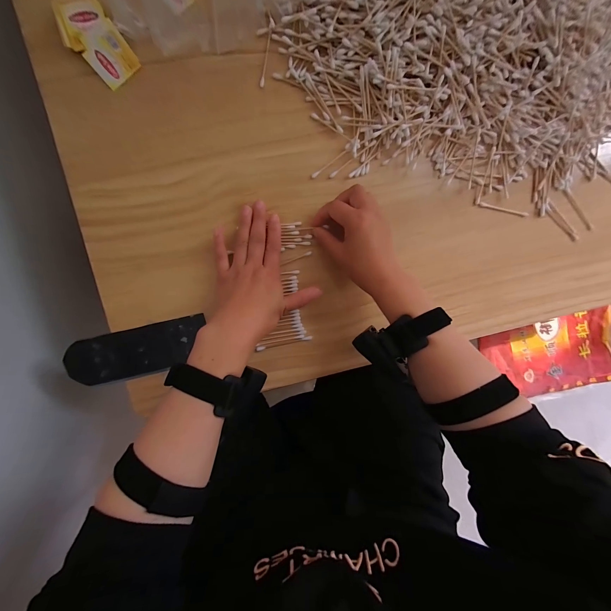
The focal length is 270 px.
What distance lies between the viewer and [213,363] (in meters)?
0.238

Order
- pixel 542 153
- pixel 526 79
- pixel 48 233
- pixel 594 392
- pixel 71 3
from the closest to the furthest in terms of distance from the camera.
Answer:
pixel 71 3, pixel 526 79, pixel 542 153, pixel 48 233, pixel 594 392

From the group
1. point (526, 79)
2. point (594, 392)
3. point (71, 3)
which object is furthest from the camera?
point (594, 392)

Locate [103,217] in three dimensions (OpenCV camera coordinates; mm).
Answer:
(-235, -102, 311)

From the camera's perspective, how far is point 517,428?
0.215m

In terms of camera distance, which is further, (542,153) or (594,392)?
(594,392)

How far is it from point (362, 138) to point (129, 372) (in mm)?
409

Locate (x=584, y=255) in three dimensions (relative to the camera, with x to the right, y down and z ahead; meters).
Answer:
(0.401, -0.071, 0.384)

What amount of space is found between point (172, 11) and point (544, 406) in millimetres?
1514

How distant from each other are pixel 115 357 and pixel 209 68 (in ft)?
1.193

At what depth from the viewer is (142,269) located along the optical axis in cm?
32.5

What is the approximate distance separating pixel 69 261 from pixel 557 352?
4.817 ft

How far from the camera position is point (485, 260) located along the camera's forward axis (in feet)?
1.235

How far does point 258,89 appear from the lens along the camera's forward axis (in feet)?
1.053

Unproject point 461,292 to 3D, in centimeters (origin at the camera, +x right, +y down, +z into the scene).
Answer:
(21.6, -1.8, 37.1)

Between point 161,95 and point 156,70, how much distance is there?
0.026 meters

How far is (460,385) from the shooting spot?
0.788 ft

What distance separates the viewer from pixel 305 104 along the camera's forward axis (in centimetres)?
32.5

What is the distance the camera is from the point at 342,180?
1.106 feet

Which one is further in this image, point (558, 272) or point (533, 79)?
point (558, 272)

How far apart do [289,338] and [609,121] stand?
524 mm

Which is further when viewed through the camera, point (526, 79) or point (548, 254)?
point (548, 254)

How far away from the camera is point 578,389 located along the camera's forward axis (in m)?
1.022
